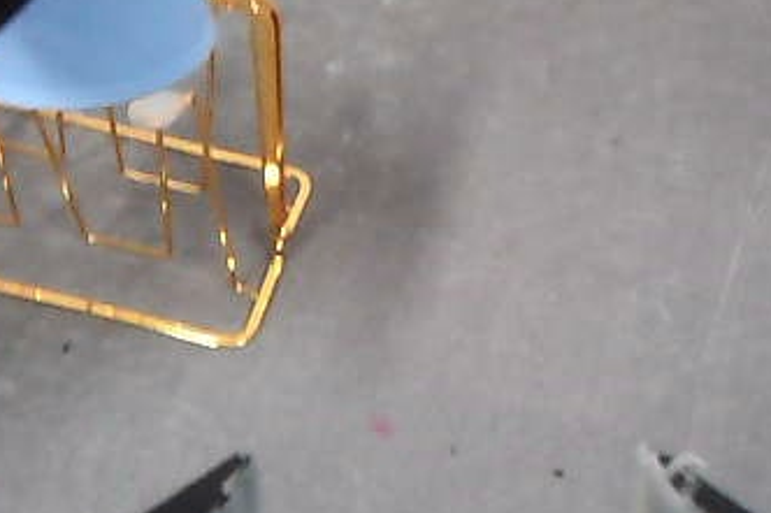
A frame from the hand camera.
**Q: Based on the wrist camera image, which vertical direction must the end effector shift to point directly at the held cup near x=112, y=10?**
Up

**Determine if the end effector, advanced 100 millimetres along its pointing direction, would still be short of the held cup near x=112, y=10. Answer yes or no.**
Yes

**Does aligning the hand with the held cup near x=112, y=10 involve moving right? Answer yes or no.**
No

